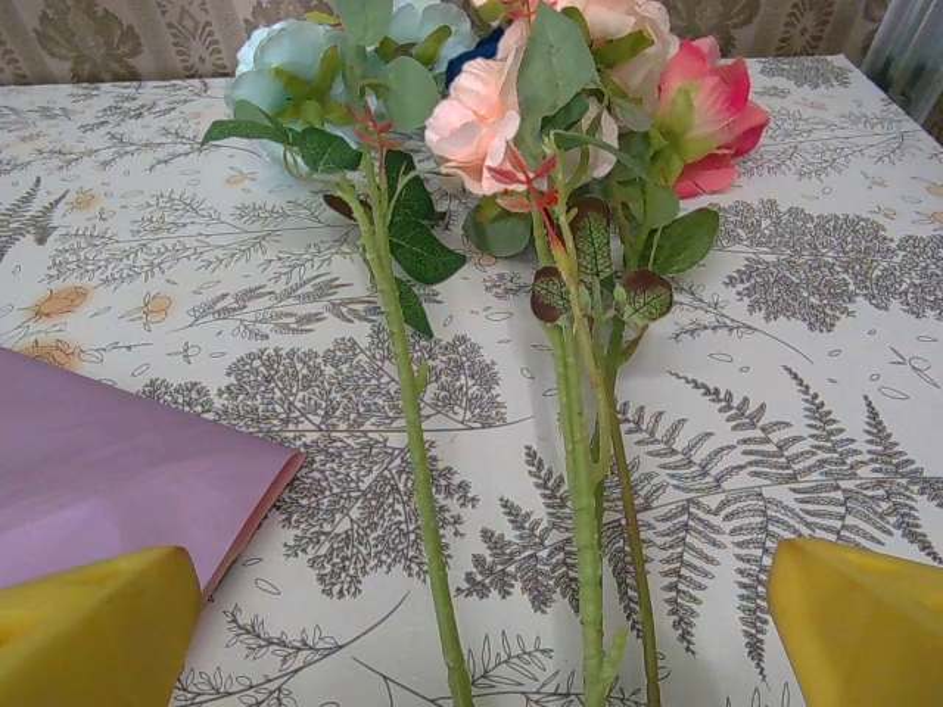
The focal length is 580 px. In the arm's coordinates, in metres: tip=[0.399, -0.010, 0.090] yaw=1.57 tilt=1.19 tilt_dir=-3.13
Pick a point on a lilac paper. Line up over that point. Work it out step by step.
Lilac paper: pixel (109, 472)
Going straight down, the gripper lands at: (491, 690)
Offset right in the image ≈ -0.118 m
Offset up in the image ≈ 0.060 m
Image right, in the arm's axes = (cos(yaw), sin(yaw)) = (cos(1.57), sin(1.57)) = (0.001, 1.000)
Image up, in the arm's axes = (-sin(yaw), cos(yaw)) = (-1.000, 0.001)
Move = offset right × image right + offset up × image up = -0.118 × (0.001, 1.000) + 0.060 × (-1.000, 0.001) = (-0.060, -0.118) m
Goal = tip + move = (0.399, -0.010) + (-0.060, -0.118) = (0.339, -0.128) m
Length of the move = √((-0.060)² + (-0.118)²) = 0.132 m
Lined up already (within 0.02 m)? 0.132 ≥ 0.02, so no
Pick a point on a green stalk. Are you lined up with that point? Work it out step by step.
Green stalk: pixel (374, 231)
Going straight down, the gripper lands at: (491, 690)
Offset right in the image ≈ -0.040 m
Offset up in the image ≈ 0.154 m
Image right, in the arm's axes = (cos(yaw), sin(yaw)) = (cos(1.57), sin(1.57)) = (0.001, 1.000)
Image up, in the arm's axes = (-sin(yaw), cos(yaw)) = (-1.000, 0.001)
Move = offset right × image right + offset up × image up = -0.040 × (0.001, 1.000) + 0.154 × (-1.000, 0.001) = (-0.154, -0.040) m
Goal = tip + move = (0.399, -0.010) + (-0.154, -0.040) = (0.245, -0.050) m
Length of the move = √((-0.154)² + (-0.040)²) = 0.159 m
Lined up (within 0.02 m)? 0.159 ≥ 0.02, so no
